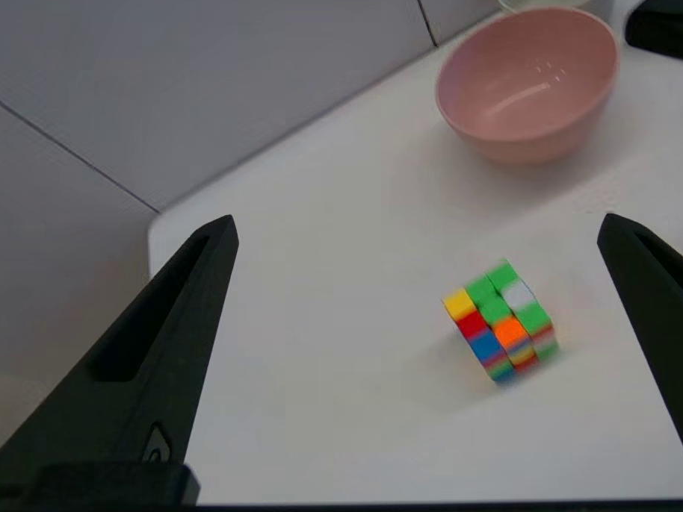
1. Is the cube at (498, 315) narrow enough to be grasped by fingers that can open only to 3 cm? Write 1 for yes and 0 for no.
0
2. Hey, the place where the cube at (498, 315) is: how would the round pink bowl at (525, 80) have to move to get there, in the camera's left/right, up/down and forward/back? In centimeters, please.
left: 5.6 cm / down: 20.4 cm / back: 13.1 cm
